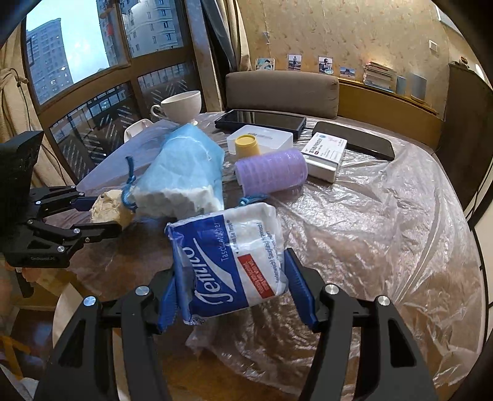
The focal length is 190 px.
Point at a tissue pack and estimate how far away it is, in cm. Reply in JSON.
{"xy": [230, 262], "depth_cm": 9.5}
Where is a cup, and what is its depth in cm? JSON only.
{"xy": [182, 106], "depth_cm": 31.4}
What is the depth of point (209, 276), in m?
0.09
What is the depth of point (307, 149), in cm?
21.9
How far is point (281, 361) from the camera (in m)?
0.09
